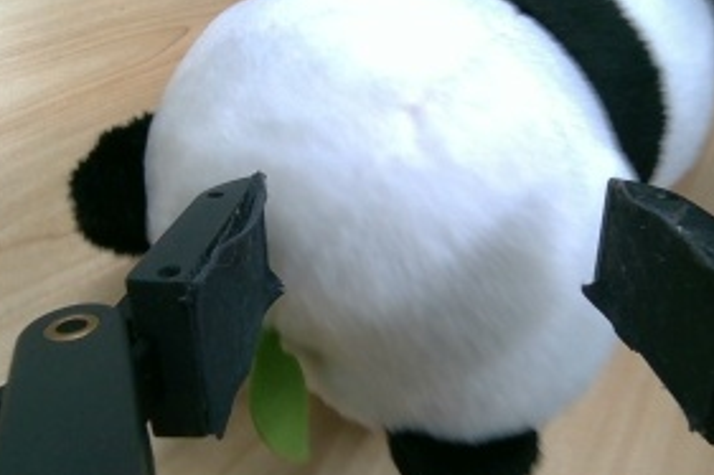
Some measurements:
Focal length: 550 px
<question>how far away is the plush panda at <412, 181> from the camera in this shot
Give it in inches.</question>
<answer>Close to 4.8in.</answer>
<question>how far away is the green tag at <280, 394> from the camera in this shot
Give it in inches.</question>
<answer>Close to 5.1in.</answer>
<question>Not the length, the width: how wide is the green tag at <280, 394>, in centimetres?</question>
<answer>Probably around 1.4cm.</answer>
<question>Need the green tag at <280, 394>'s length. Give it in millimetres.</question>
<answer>I'd guess 24mm.</answer>
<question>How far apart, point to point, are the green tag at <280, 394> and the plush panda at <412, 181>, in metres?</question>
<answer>Estimated: 0.058m.</answer>
